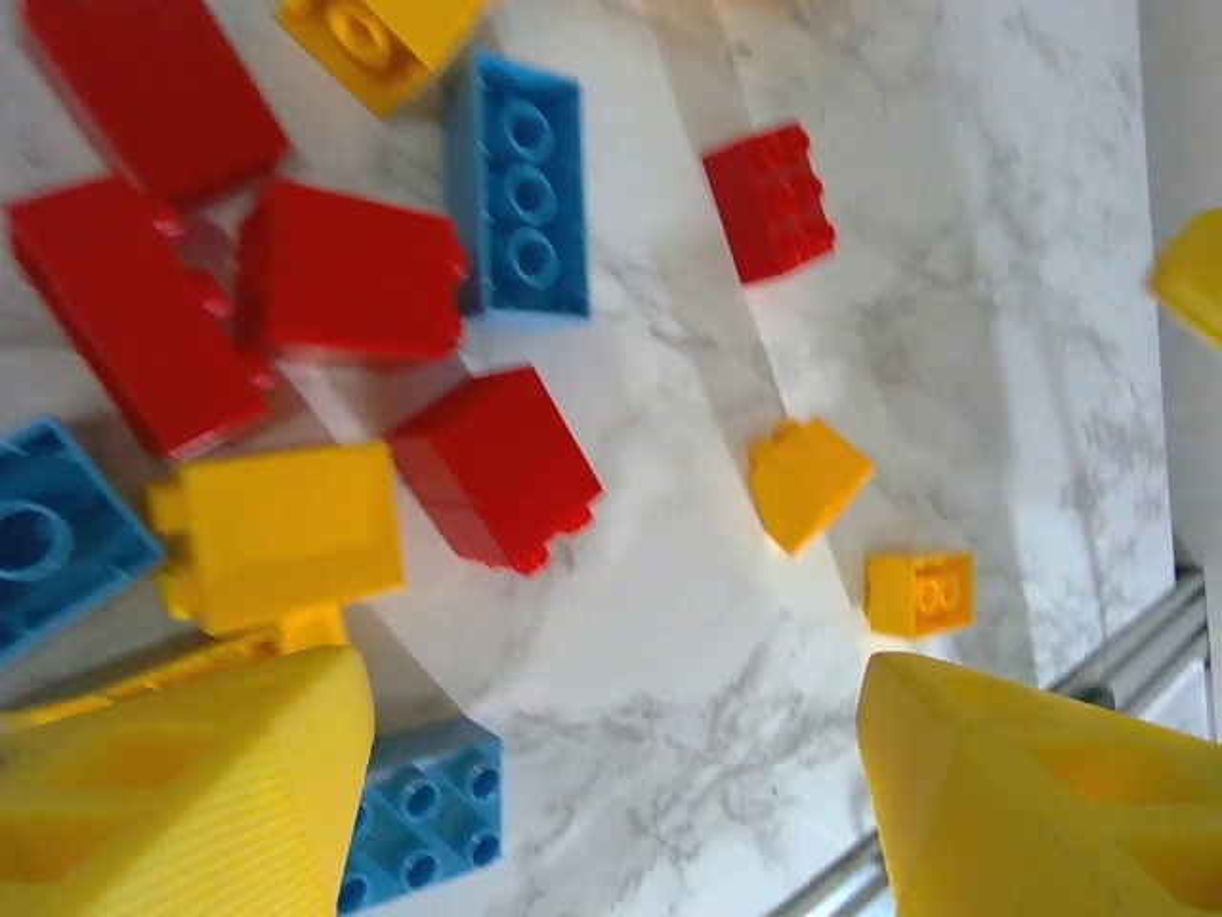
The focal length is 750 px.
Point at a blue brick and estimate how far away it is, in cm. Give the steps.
Position in the image: (516, 182)
Opposite edges: (508, 62), (521, 323)
Size in the image = √((521 − 508)² + (323 − 62)²) = 261 px
Real size ≈ 6.5 cm
Depth = focal length × real size ÷ size in the image = 750 × 6.5 ÷ 261 = 18.7 cm
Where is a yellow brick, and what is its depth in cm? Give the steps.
Position in the image: (808, 472)
Opposite edges: (761, 515), (839, 437)
Size in the image = √((839 − 761)² + (515 − 437)²) = 110 px
Real size ≈ 3.9 cm
Depth = focal length × real size ÷ size in the image = 750 × 3.9 ÷ 110 = 26.6 cm
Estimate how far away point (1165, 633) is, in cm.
52.8
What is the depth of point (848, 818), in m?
0.301
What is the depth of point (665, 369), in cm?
24.3
